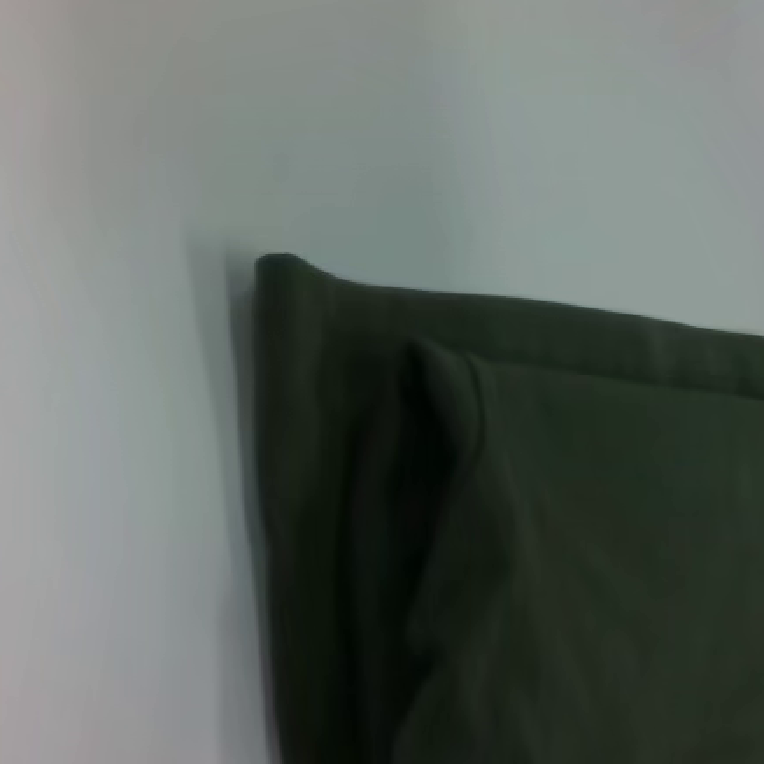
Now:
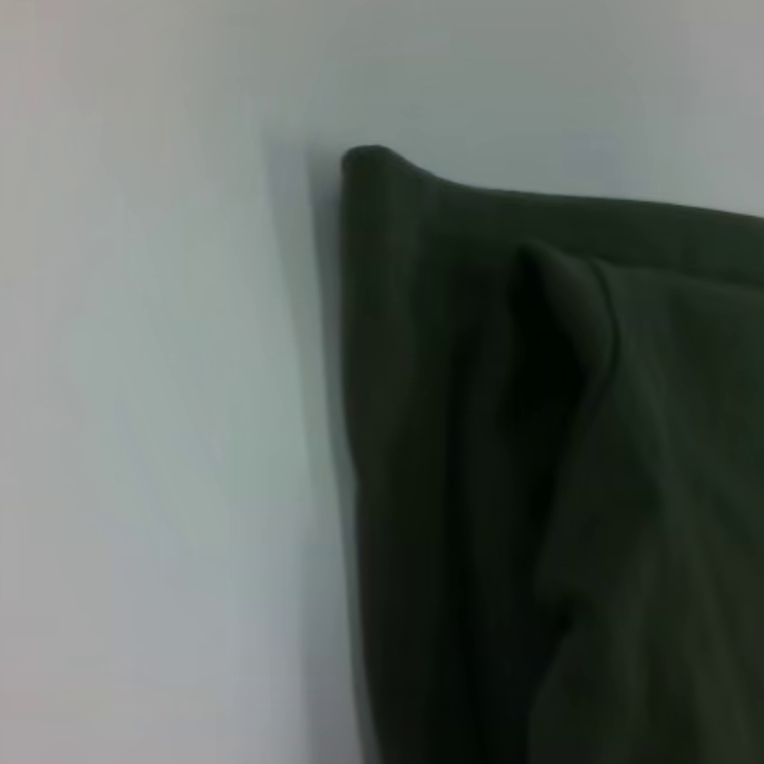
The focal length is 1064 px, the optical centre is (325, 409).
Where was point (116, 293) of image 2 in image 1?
[57, 369]
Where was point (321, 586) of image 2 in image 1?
[230, 630]
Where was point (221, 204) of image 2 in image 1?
[150, 293]
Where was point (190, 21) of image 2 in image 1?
[126, 133]
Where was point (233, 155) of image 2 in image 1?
[162, 250]
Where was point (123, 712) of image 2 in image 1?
[55, 742]
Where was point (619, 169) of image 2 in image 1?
[489, 270]
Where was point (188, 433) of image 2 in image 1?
[117, 494]
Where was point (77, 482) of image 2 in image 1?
[20, 537]
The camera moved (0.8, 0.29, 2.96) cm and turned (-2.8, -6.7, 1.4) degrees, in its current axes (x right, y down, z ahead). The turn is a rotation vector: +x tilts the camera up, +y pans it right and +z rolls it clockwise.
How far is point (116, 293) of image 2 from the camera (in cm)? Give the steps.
Same point in image 1: (57, 369)
Lens distortion: small
Corrected for the turn = (57, 369) rotated by (2.8, 6.7, -1.4) degrees = (184, 323)
Disparity in x = 184 − 116 = 68 px
Pixels from centre = 184 − 325 = -141 px
Depth = (focal length × move right − pixels from centre × move ahead) / disparity = (1064 × 0.8 − (-141) × 2.96) / 68 = (851.2 − (-417.36)) / 68 = 1268.56 / 68 = 18.7 cm
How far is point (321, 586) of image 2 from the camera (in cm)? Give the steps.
Same point in image 1: (230, 630)
Lens distortion: small
Corrected for the turn = (230, 630) rotated by (2.8, 6.7, -1.4) degrees = (360, 576)
Disparity in x = 360 − 321 = 39 px
Pixels from centre = 360 − 325 = 35 px
Depth = (focal length × move right − pixels from centre × move ahead) / disparity = (1064 × 0.8 − 35 × 2.96) / 39 = (851.2 − 103.6) / 39 = 747.6 / 39 = 19.2 cm
